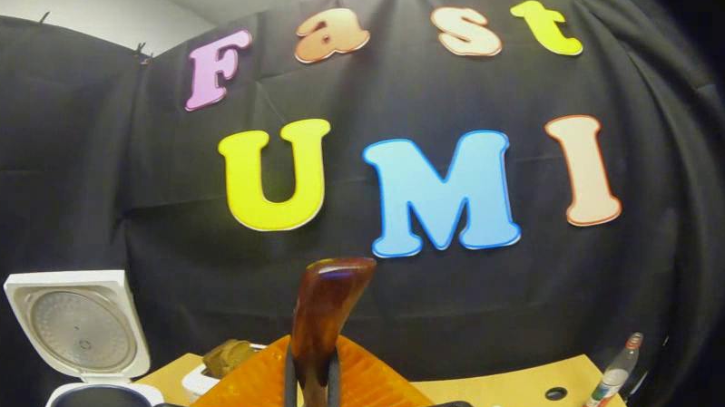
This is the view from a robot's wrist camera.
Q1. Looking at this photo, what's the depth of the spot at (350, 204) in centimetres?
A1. 67.9

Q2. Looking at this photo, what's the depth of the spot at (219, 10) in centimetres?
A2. 183.1

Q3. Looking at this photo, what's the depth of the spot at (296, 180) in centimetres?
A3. 70.9

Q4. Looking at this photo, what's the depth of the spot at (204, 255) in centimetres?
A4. 74.7

